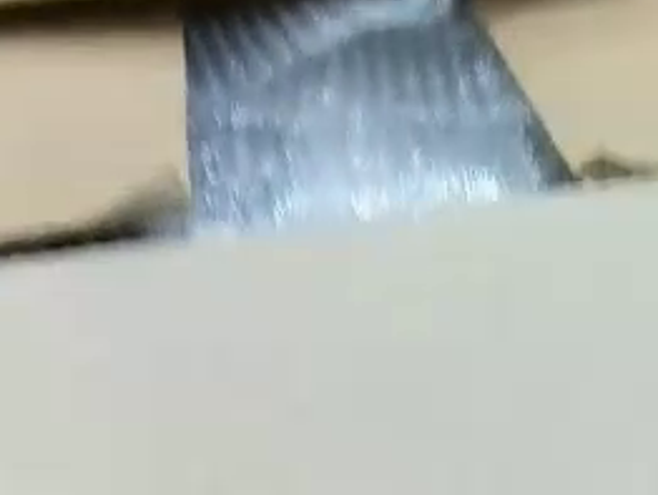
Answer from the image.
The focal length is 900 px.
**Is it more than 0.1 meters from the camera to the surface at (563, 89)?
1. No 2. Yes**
2

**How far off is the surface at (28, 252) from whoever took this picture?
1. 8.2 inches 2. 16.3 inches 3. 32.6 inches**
1

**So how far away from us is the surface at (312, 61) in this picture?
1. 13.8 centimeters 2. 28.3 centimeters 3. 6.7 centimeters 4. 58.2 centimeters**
2

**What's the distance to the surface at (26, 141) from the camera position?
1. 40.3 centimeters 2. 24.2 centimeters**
2

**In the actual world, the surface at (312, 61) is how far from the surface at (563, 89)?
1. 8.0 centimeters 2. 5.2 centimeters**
1

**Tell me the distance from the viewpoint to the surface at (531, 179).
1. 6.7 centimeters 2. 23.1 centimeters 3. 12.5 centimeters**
2

